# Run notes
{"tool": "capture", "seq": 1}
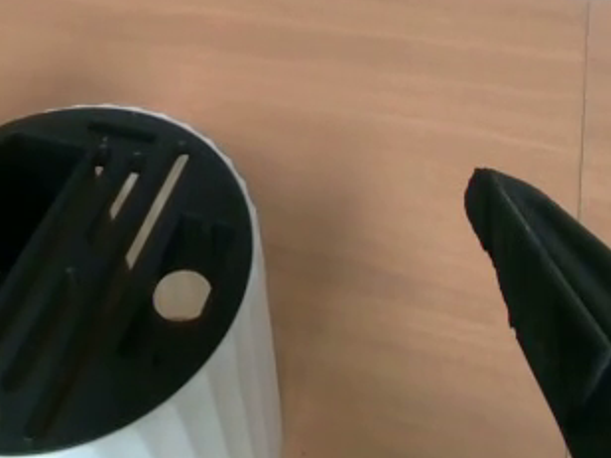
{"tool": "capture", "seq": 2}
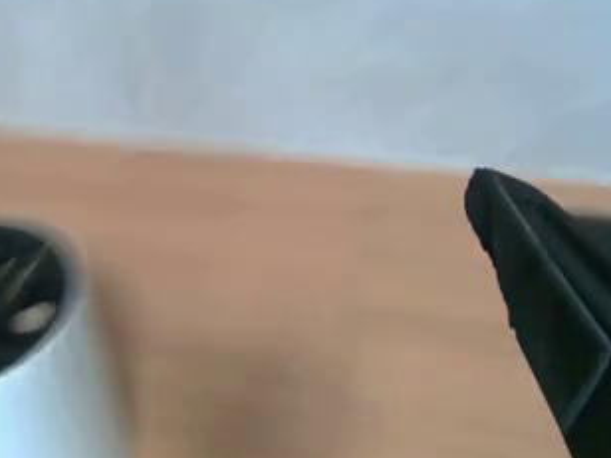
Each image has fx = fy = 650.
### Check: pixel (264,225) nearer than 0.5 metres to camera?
no

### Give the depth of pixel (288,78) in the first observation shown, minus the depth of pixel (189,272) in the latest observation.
-0.102 metres

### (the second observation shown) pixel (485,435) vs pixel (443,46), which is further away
pixel (443,46)

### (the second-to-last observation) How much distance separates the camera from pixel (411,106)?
roughly 0.568 metres

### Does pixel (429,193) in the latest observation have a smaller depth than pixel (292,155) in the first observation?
no

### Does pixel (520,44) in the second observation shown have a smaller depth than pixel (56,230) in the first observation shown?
no

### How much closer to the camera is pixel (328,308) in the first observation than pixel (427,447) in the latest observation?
0.107 metres

